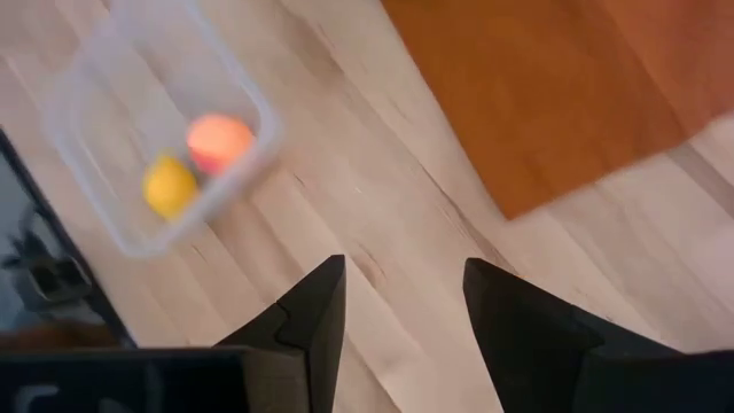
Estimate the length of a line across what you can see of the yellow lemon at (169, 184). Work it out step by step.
Actual span ≈ 4.3 cm
Edges: (150, 204), (186, 168)
Apparent span = √((186 − 150)² + (204 − 168)²) = 51 px
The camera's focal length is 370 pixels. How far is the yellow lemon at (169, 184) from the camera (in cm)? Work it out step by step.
Depth = focal length × actual span / apparent span = 370 × 4.3 / 51 = 31.2 cm
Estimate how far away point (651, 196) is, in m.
0.246
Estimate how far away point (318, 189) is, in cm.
31.5
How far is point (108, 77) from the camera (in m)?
0.377
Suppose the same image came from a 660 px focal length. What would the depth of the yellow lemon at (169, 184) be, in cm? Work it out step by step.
Depth = focal length × actual span / apparent span = 660 × 4.3 / 51 = 55.6 cm
